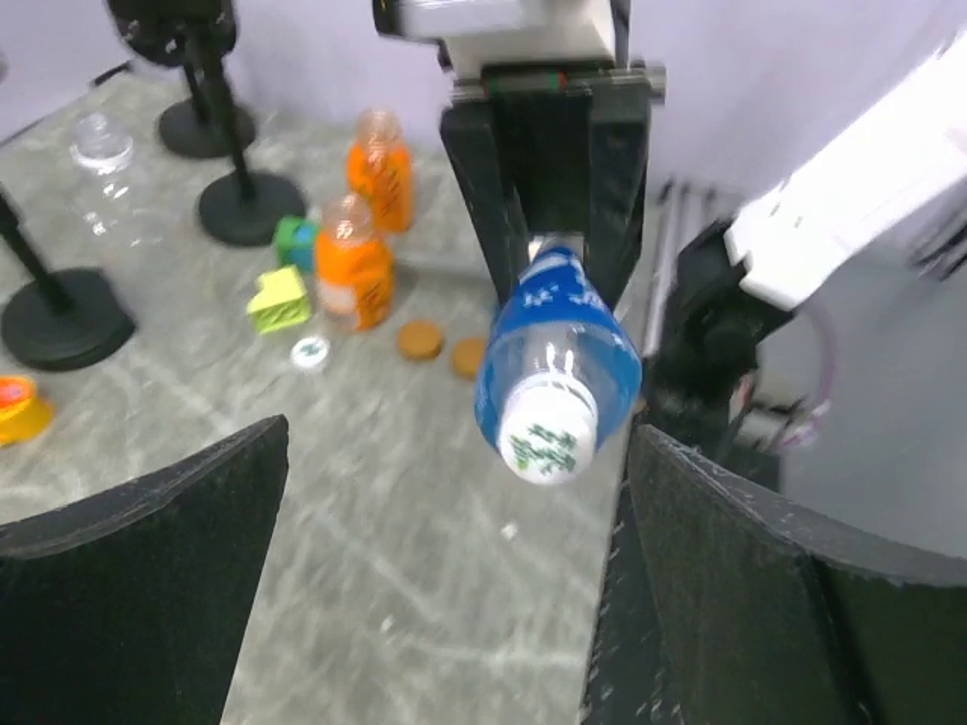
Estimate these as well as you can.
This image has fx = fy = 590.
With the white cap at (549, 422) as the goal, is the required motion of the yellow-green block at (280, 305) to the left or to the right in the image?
Right
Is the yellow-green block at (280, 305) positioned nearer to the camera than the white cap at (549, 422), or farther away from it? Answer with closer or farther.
Farther
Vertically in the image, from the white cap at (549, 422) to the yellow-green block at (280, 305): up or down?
Up
